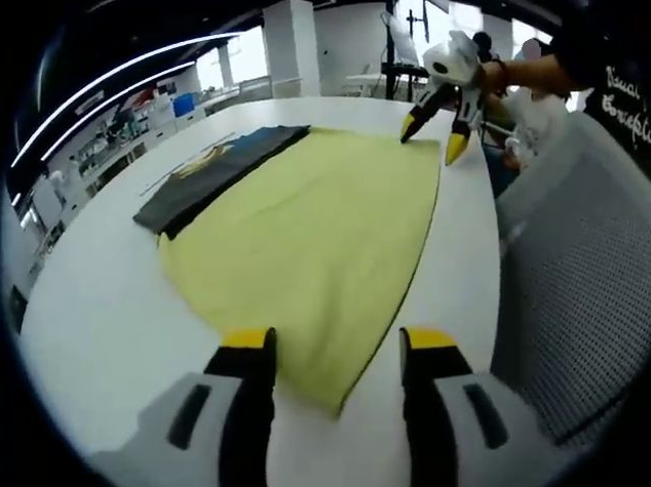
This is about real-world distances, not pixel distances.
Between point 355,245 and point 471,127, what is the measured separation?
0.810 ft

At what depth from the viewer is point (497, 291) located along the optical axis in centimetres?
12.9

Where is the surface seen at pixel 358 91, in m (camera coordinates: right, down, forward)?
(0.462, -2.219, 2.577)

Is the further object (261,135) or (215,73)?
(215,73)

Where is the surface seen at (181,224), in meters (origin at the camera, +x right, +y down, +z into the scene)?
(-0.179, -0.023, 0.225)

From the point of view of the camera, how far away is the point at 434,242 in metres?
0.172

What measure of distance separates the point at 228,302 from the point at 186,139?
0.717 metres

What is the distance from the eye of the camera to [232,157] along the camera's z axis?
0.339m

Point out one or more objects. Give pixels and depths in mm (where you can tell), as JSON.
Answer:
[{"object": "white table", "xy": [89, 306]}, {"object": "yellow garment", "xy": [315, 234], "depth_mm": 192}, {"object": "dark template", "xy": [218, 172], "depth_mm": 300}]

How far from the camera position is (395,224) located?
19.1 cm

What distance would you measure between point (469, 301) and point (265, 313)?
5.85 inches

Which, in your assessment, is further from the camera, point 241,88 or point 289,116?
point 241,88

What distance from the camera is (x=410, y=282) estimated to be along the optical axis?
0.152 meters

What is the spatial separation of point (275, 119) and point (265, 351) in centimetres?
59.6

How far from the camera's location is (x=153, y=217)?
0.245 metres

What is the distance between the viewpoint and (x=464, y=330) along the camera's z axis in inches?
4.57

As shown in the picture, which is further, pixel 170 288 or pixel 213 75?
pixel 213 75

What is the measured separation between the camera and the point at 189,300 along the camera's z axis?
154 mm
